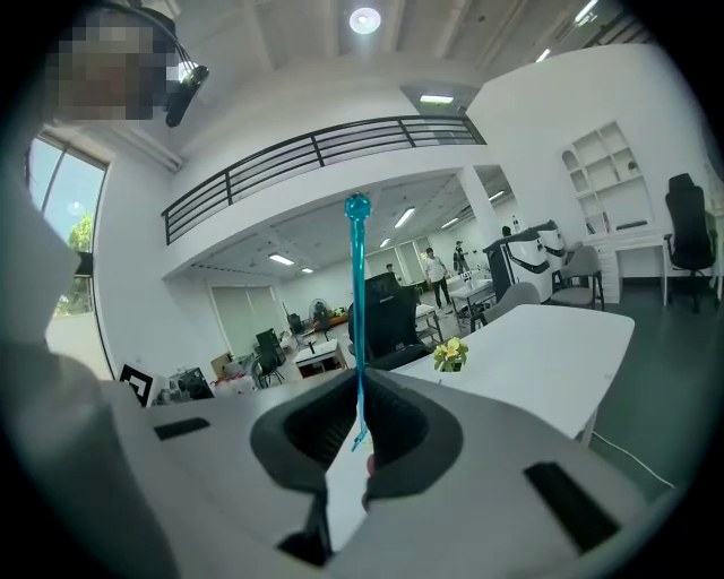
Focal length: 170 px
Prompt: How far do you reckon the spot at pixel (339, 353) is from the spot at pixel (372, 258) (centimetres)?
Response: Roughly 298.2 centimetres.

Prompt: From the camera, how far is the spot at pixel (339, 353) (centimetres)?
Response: Roughly 218.9 centimetres.

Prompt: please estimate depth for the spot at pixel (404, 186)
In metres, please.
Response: Roughly 2.763 metres.

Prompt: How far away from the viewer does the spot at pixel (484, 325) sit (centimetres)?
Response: Roughly 110.3 centimetres.

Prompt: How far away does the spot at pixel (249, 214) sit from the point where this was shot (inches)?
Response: Roughly 75.0 inches.

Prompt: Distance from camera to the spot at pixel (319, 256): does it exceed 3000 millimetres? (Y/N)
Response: Y.

